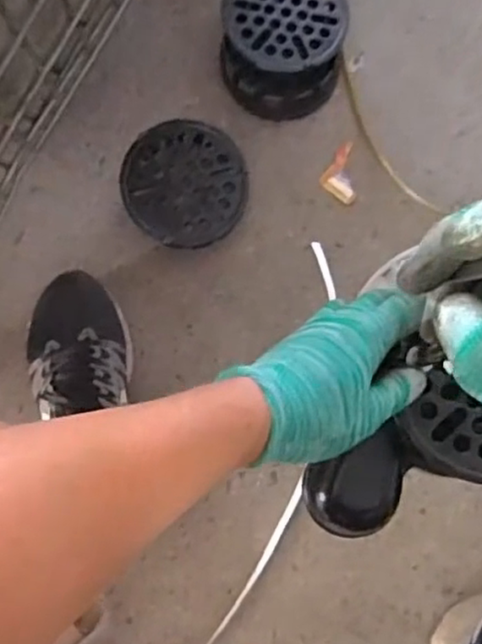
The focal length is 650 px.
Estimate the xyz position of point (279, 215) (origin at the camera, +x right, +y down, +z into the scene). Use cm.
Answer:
(4.5, -11.9, 75.6)

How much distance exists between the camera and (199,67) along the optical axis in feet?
2.598

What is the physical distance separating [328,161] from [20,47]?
36.5 centimetres

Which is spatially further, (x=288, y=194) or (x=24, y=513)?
(x=288, y=194)

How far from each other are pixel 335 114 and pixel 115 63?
0.258 metres

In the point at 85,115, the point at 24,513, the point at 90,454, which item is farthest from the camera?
the point at 85,115

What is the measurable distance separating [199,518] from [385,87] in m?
0.534

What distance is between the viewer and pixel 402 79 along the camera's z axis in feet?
2.535

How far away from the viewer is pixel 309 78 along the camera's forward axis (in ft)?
2.437

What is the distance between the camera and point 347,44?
78.0 centimetres

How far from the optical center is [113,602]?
68.1 cm

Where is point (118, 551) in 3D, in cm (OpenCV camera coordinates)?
(-4.8, 9.0, 24.9)

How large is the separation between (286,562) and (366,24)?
62.4 centimetres

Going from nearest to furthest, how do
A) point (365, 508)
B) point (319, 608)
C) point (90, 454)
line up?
point (90, 454), point (365, 508), point (319, 608)

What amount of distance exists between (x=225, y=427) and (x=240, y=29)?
1.767 ft

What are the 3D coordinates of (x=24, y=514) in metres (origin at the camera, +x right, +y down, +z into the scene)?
(-0.073, 0.065, 0.216)

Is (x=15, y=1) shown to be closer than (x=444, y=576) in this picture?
Yes

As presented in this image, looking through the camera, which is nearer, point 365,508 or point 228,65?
point 365,508

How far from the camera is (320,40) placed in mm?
723

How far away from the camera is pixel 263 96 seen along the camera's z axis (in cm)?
75.2

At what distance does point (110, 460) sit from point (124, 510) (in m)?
0.021

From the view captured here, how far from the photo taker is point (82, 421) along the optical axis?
268 millimetres

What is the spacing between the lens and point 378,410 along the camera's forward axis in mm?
377
